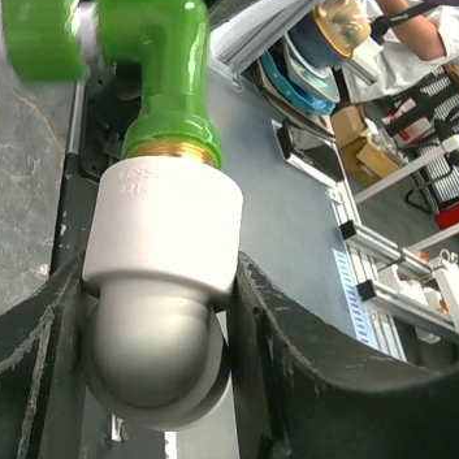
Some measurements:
Find the true width of the white plastic elbow fitting at x=160, y=267. Spell it out. three centimetres
What's the depth to the white plastic elbow fitting at x=160, y=267? Spell it out. eleven centimetres
Figure out the length of the white plastic elbow fitting at x=160, y=267. Spell it out. six centimetres
